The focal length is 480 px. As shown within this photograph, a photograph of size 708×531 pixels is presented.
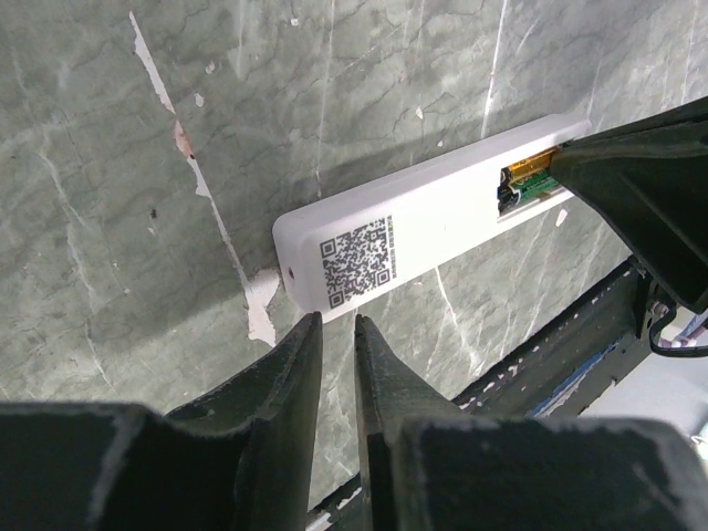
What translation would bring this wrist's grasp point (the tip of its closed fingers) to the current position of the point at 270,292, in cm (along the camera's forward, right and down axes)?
(2.1, -2.5, -0.9)

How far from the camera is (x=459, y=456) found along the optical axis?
32 mm

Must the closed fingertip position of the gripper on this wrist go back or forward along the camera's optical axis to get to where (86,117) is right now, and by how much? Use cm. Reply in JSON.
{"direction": "back", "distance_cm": 3.0}

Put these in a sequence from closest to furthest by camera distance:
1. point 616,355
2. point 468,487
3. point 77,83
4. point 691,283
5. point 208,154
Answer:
1. point 468,487
2. point 77,83
3. point 208,154
4. point 691,283
5. point 616,355

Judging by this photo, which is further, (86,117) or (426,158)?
(426,158)

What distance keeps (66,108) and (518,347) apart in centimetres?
26.2

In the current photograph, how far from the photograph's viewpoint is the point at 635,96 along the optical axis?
257mm

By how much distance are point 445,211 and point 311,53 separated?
0.229ft

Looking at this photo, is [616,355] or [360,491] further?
[616,355]

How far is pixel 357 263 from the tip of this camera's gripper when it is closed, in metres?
0.022

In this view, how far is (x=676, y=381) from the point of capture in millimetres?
525

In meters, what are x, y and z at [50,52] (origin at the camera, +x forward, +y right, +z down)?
(0.110, -0.070, -0.049)

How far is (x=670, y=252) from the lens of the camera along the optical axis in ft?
0.555

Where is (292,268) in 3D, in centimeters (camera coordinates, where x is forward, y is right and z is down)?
(15.2, -1.9, 0.1)

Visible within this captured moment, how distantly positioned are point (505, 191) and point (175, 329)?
0.440 ft

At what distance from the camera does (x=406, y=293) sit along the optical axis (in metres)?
0.211

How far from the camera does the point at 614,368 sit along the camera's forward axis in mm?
383

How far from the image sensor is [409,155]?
0.182m

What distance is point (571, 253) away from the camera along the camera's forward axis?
0.282m

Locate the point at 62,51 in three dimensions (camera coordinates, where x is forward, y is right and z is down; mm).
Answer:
(111, -68, -50)

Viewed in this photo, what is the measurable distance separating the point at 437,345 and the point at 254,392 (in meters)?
0.167

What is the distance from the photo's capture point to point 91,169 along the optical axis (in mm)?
124

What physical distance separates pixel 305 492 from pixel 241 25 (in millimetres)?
121

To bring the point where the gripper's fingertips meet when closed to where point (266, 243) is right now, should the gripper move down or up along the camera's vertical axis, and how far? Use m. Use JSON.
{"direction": "up", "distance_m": 0.026}

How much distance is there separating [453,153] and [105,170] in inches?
4.77

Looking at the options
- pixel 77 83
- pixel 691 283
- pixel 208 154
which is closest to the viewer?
pixel 77 83

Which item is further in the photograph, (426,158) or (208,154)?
(426,158)
